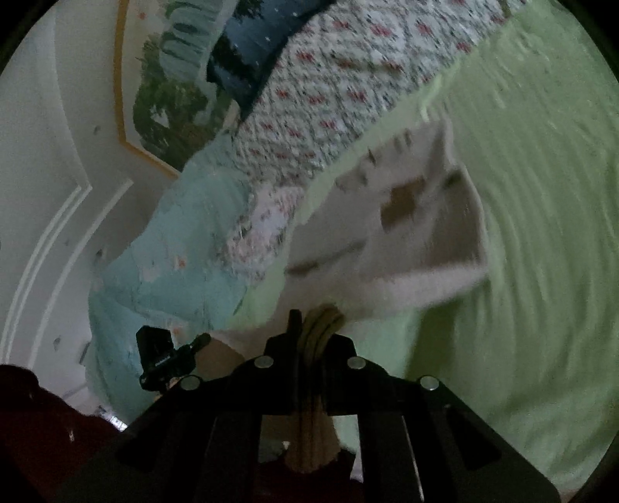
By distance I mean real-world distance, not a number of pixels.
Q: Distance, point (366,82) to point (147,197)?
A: Going straight from point (366,82) to point (147,197) covers 2.408 metres.
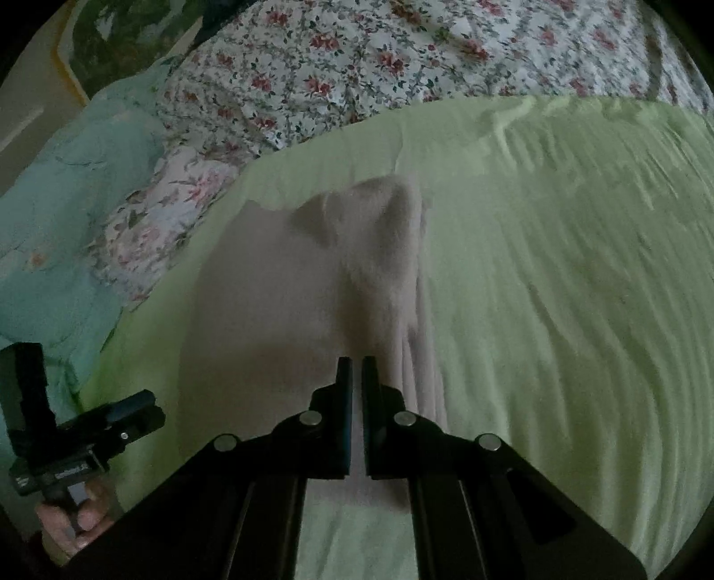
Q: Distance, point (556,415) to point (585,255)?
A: Going straight from point (556,415) to point (585,255) covers 0.132 metres.
